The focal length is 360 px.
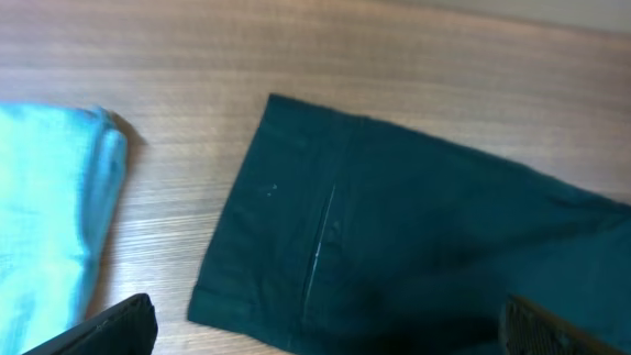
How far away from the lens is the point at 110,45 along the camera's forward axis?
343mm

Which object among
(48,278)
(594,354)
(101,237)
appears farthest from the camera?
(101,237)

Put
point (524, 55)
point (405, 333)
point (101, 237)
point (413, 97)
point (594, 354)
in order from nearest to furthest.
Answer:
1. point (594, 354)
2. point (101, 237)
3. point (405, 333)
4. point (413, 97)
5. point (524, 55)

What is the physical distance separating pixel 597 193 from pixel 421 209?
9.83 inches

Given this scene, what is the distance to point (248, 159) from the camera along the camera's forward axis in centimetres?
35.1

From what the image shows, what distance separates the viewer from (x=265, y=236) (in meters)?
0.34

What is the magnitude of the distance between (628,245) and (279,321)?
0.44 m

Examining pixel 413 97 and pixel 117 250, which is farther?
pixel 413 97

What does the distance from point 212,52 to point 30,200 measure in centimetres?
20.1

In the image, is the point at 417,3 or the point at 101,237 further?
the point at 417,3

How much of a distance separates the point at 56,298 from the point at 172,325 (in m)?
0.09

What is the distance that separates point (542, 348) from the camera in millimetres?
74

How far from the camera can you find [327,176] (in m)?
0.36

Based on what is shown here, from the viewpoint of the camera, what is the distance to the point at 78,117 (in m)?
0.29

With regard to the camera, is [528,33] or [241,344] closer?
[241,344]

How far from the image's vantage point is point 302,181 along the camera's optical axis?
1.171 ft

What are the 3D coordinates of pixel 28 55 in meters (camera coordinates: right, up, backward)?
(-0.255, 0.108, -0.327)

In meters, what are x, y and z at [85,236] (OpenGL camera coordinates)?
(-0.181, -0.047, -0.286)

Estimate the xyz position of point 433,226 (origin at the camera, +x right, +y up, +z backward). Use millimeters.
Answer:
(127, -53, -377)

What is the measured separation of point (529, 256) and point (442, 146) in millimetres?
162

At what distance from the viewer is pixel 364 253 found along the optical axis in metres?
0.36

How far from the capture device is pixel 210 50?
0.36 meters
